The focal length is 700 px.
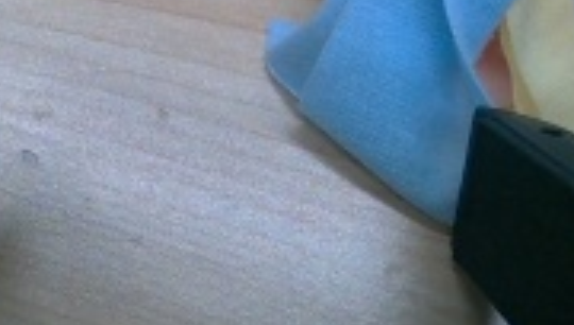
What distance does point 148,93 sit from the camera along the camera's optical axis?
11.3 centimetres

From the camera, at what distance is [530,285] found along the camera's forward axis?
8.3cm

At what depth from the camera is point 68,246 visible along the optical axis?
10.0 cm

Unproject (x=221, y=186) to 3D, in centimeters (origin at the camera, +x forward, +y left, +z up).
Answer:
(10.8, 1.0, -0.4)

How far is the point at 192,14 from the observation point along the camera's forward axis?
0.121 metres

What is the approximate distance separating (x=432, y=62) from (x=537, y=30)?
0.018m

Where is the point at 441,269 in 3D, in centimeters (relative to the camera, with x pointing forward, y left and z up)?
(10.8, -2.2, -1.6)

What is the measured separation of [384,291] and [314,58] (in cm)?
3.6

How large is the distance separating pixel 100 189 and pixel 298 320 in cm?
3.5

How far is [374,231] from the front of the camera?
0.109 m

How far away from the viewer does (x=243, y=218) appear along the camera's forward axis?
10.6 centimetres

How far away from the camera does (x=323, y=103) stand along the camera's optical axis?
10.8 cm

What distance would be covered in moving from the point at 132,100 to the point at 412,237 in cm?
4.9

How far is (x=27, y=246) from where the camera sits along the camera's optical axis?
0.099 meters

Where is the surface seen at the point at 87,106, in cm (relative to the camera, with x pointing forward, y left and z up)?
(11.0, 3.3, 0.9)

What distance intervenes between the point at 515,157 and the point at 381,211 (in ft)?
0.098

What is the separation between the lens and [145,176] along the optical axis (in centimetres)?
10.6
